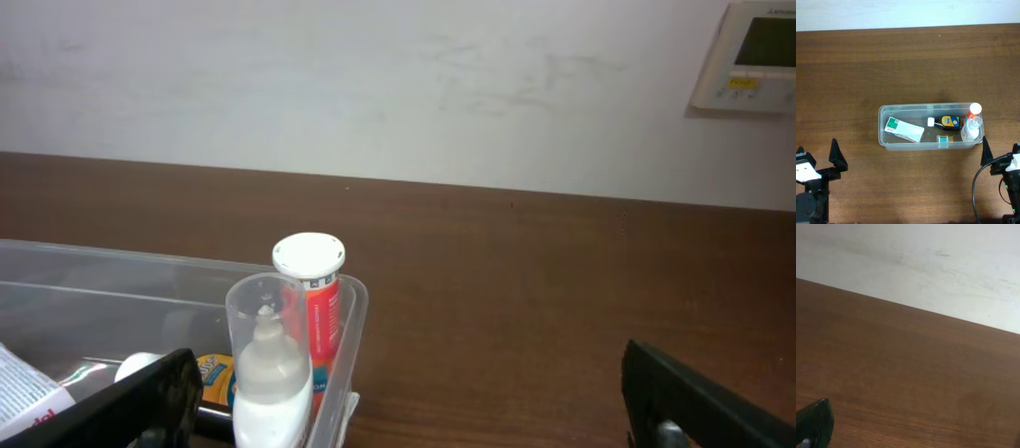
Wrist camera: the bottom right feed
1. What distance is the pale wall at pixel <982, 274> from the camera at?
[A] 360 mm [B] 237 mm [C] 549 mm
[C]
2. depth of the spot at pixel <945, 318>
[A] 606 mm [B] 291 mm [C] 140 mm
[A]
3. Camera distance of the spot at pixel <825, 281>?
[A] 659 mm [B] 996 mm [C] 289 mm [D] 436 mm
[A]
4. Along the viewing direction, how far away is the spot at pixel <962, 274>?
[A] 124 mm [B] 1190 mm [C] 264 mm [D] 560 mm
[D]
5. Quick one: depth of the spot at pixel <822, 355>?
[A] 198 mm [B] 722 mm [C] 104 mm [D] 379 mm
[D]
6. Please identify which of the spot at pixel <1007, 297> and the spot at pixel <800, 338> is nearest the camera.
[A] the spot at pixel <800, 338> [B] the spot at pixel <1007, 297>
[A]
7. Compute the depth of the spot at pixel <993, 240> in camera coordinates.
[A] 505 mm [B] 246 mm
[A]
